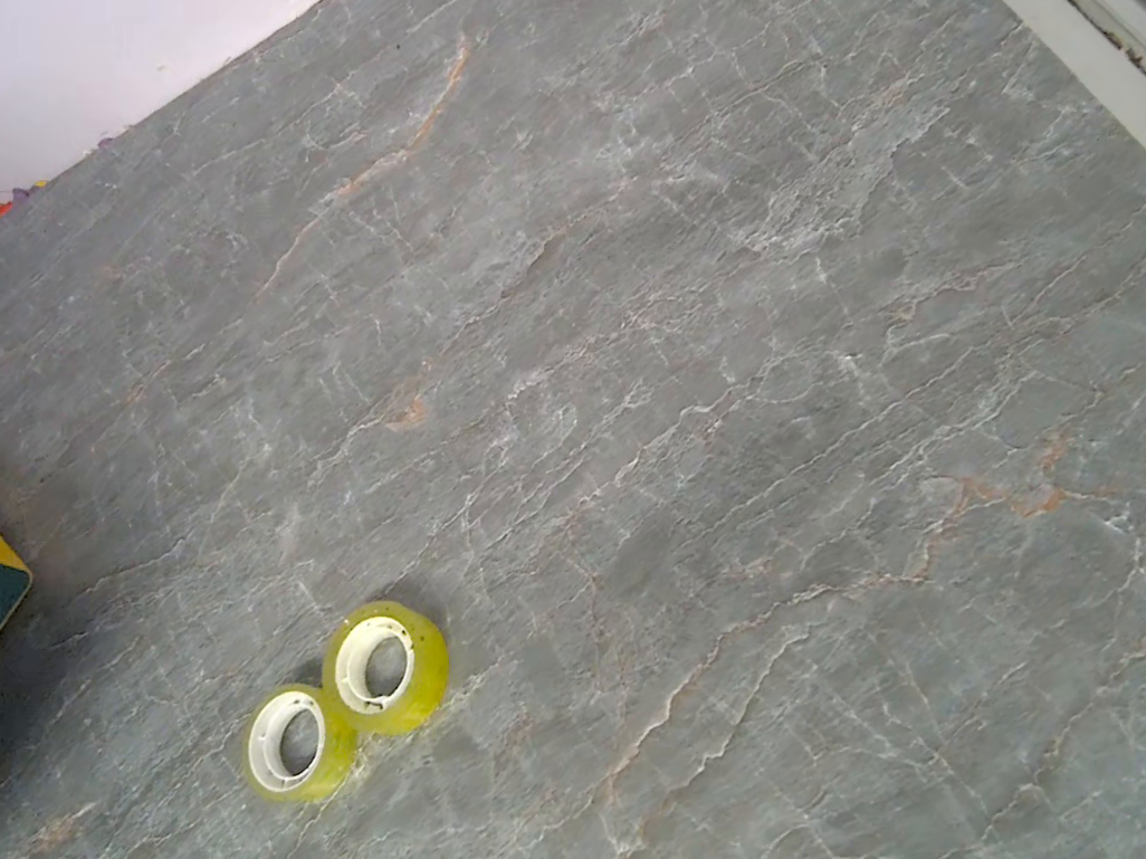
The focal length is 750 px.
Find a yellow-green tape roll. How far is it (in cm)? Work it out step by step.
Pixel: (380, 623)
Edges: (337, 632), (436, 706)
Span in the image = √((436 − 337)² + (706 − 632)²) = 124 px
Actual span ≈ 5.1 cm
Depth = focal length × actual span ÷ span in the image = 750 × 5.1 ÷ 124 = 30.8 cm
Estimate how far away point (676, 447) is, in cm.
30.9
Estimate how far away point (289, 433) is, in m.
0.38
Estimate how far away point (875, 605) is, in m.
0.27
